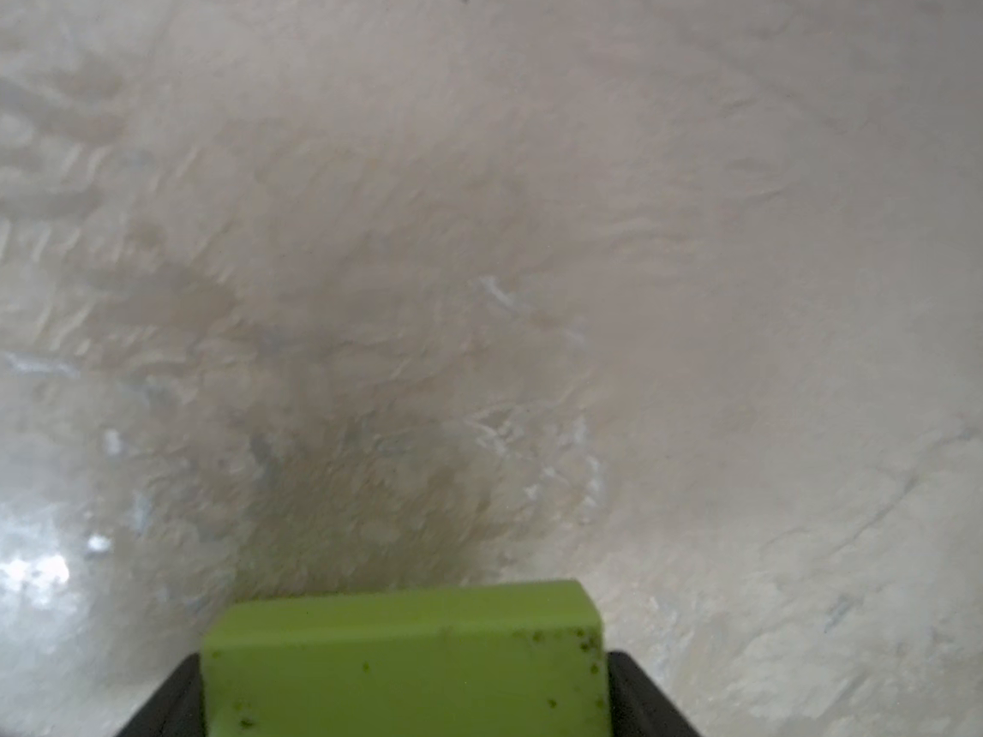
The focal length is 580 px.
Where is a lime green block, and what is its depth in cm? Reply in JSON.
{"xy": [396, 711], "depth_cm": 8.1}
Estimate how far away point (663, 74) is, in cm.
10.0
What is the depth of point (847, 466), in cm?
13.7
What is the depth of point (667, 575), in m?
0.130
